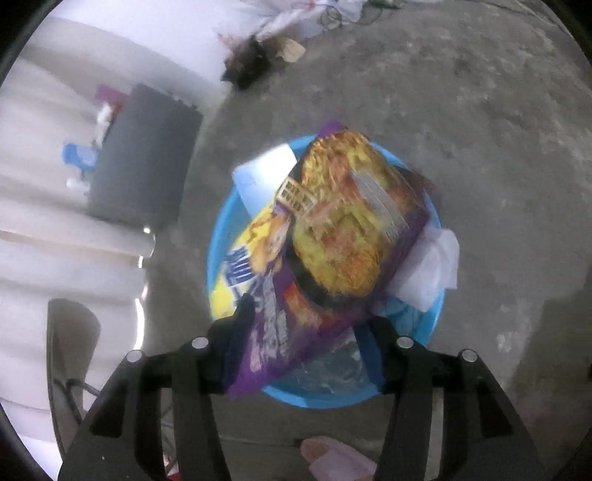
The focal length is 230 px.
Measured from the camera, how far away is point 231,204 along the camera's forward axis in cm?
22.5

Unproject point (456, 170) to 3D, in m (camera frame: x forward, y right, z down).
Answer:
(0.277, 0.234, -0.116)

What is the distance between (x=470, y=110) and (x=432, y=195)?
7.59 inches

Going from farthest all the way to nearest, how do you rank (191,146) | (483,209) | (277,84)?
(191,146) → (277,84) → (483,209)

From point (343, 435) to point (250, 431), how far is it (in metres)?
0.248

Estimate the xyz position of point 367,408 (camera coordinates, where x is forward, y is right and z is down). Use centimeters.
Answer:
(29.0, 10.5, 26.3)

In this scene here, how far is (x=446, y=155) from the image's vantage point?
0.287 meters

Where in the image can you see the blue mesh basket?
[218,237]

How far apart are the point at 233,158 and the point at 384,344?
0.640 m

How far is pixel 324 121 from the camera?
1.435ft

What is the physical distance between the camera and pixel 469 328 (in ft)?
0.774

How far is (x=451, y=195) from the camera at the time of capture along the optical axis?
0.278m

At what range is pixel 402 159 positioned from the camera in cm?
33.0

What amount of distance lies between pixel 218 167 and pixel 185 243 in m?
0.268

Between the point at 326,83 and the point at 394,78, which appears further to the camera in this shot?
the point at 326,83

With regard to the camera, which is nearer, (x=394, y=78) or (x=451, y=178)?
(x=451, y=178)

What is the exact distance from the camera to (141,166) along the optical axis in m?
0.639

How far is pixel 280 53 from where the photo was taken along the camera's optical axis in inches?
21.99
